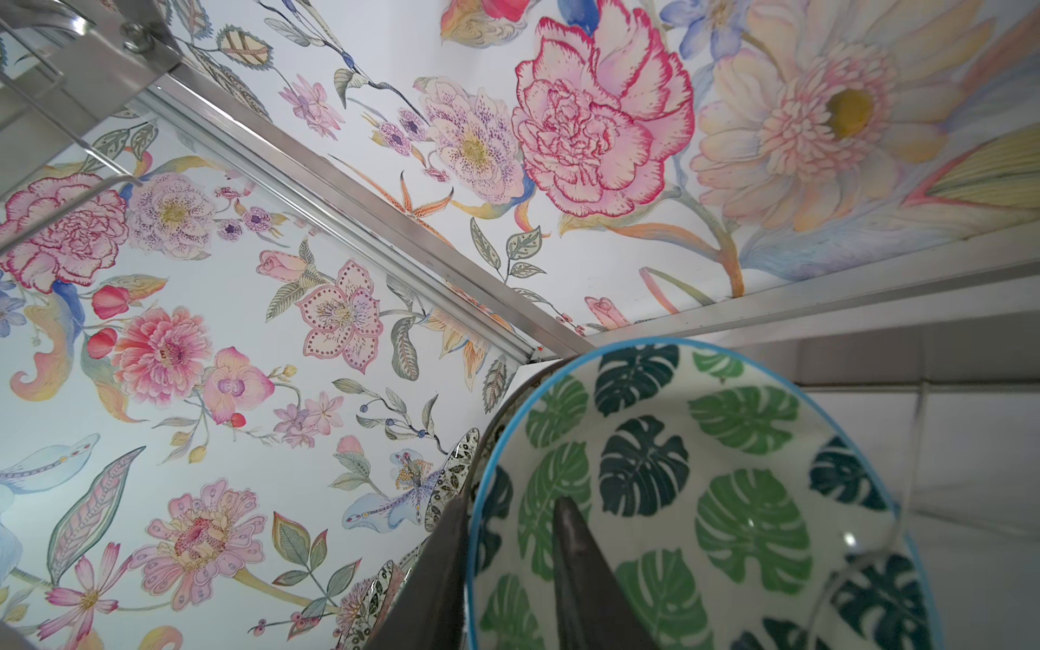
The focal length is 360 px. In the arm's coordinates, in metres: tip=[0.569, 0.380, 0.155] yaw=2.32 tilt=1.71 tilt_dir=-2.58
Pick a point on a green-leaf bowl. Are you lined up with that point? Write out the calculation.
Green-leaf bowl: at (732, 506)
Spot straight below the gripper: (502, 514)
Gap right in the image ~ 0.028 m
Gap up in the image ~ 0.031 m
Image right, in the arm's axes = (cos(yaw), sin(yaw)) = (cos(2.32), sin(2.32)) = (-0.681, 0.732)
Image up, in the arm's axes = (-sin(yaw), cos(yaw)) = (-0.732, -0.681)
Move = gap right * image right + gap up * image up = 0.028 * (-0.681, 0.732) + 0.031 * (-0.732, -0.681) = (-0.042, -0.001) m
Goal = tip + move = (0.569, 0.380) + (-0.042, -0.001) = (0.527, 0.379) m
Length of the move = sqrt((-0.042)**2 + (-0.001)**2) = 0.042 m
Lined up (within 0.02 m)? 0.042 >= 0.02, so no
